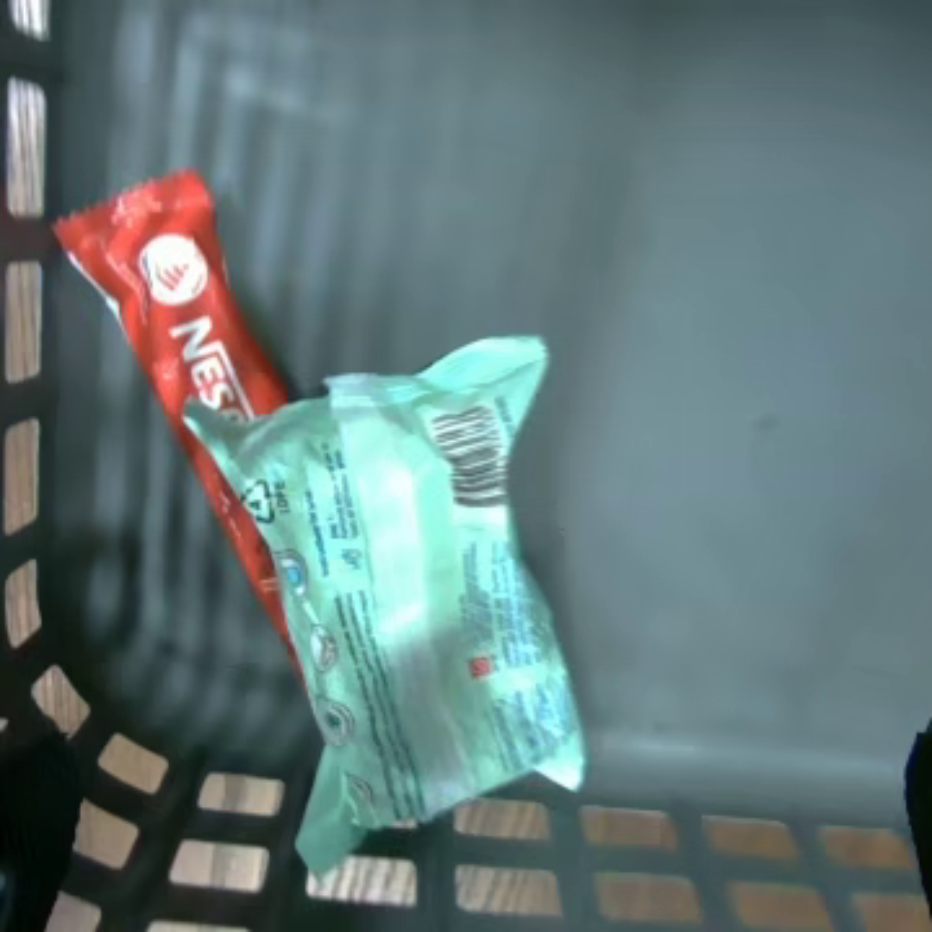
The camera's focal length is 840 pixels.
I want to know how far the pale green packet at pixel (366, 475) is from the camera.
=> The depth is 182 millimeters.
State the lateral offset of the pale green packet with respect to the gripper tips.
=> From here, 28 millimeters to the left.
